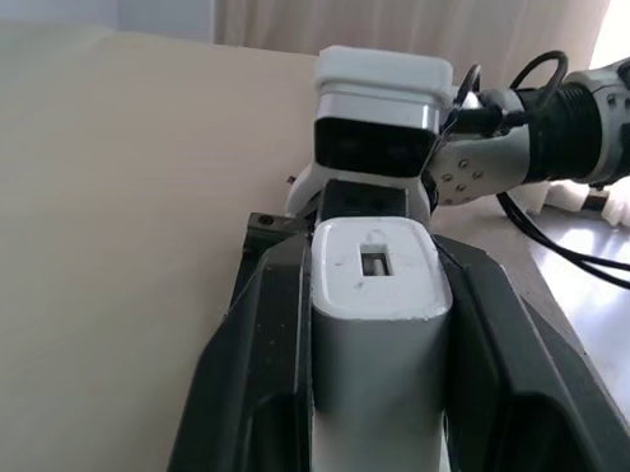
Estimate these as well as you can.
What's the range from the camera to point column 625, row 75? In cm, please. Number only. 28.1
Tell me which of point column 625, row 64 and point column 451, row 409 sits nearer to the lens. point column 451, row 409
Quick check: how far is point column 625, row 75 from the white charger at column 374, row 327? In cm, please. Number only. 28.9
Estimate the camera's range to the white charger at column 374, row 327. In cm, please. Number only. 7.2
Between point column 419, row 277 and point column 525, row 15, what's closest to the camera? point column 419, row 277
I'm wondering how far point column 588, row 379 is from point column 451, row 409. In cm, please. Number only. 2.2
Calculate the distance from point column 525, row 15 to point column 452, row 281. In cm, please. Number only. 125.7
